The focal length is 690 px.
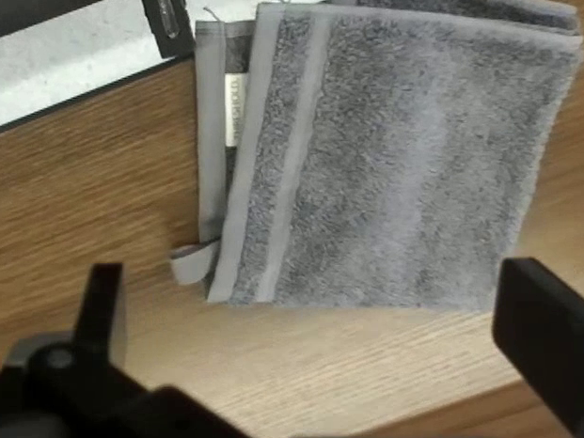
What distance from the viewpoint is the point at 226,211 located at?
1.141ft

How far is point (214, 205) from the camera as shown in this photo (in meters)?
0.368

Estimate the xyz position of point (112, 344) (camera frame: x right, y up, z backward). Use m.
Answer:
(-0.033, -0.023, -0.122)

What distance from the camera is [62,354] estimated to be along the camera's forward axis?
0.109m

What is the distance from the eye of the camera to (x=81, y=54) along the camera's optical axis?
97.7 cm

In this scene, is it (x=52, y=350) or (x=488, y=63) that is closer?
(x=52, y=350)

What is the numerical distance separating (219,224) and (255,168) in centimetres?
4.6

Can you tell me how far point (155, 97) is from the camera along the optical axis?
35.6 centimetres

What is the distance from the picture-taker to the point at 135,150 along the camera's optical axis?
36.5 centimetres

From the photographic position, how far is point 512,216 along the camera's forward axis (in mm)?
377

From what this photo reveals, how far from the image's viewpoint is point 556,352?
0.473 ft

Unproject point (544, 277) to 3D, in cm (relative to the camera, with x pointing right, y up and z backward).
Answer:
(5.3, -1.2, -15.5)

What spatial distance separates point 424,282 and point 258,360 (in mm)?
117

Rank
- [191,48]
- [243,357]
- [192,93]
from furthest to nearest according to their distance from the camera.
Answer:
[243,357], [192,93], [191,48]

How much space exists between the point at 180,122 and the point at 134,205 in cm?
5.4

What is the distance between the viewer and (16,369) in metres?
0.112

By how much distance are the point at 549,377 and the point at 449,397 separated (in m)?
0.342

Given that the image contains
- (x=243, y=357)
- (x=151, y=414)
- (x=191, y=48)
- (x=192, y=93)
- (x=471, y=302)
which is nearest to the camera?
(x=151, y=414)

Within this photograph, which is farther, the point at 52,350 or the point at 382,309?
the point at 382,309

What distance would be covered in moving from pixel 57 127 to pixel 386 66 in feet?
0.557

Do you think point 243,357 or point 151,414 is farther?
point 243,357

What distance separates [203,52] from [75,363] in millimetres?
261

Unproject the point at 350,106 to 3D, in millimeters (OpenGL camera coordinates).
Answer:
(27, 55, -342)
